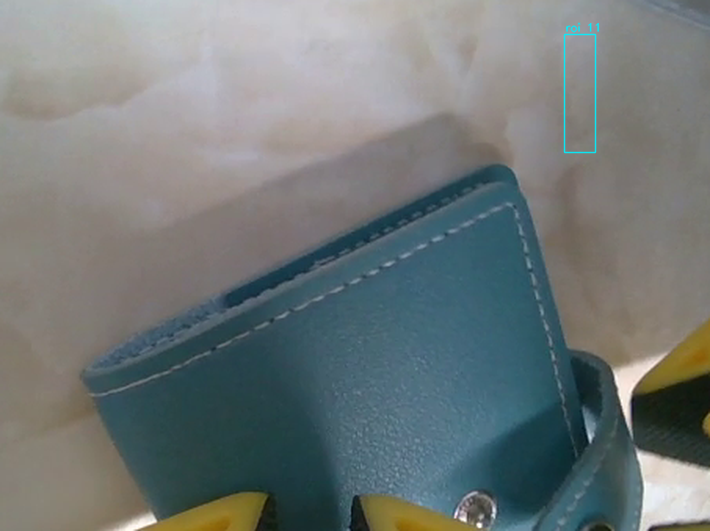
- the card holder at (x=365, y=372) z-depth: 3.7 inches
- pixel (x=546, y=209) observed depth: 5.0 inches
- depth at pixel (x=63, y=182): 3.3 inches
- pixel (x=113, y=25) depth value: 3.4 inches
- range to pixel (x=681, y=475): 6.3 inches
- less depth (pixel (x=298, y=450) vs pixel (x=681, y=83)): pixel (x=298, y=450)
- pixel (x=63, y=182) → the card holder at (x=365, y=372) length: 2.0 inches
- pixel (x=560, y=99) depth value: 4.9 inches
